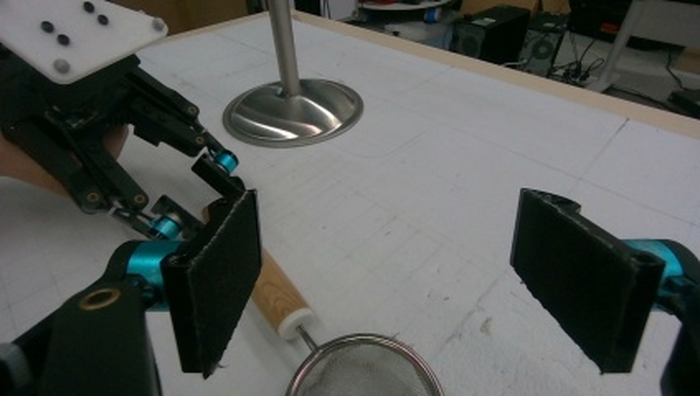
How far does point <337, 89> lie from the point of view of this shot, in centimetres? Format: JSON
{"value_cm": 40.6}
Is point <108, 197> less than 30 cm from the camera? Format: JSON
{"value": true}
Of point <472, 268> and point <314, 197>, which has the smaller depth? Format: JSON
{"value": "point <472, 268>"}
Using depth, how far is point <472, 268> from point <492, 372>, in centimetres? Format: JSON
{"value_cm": 6.3}
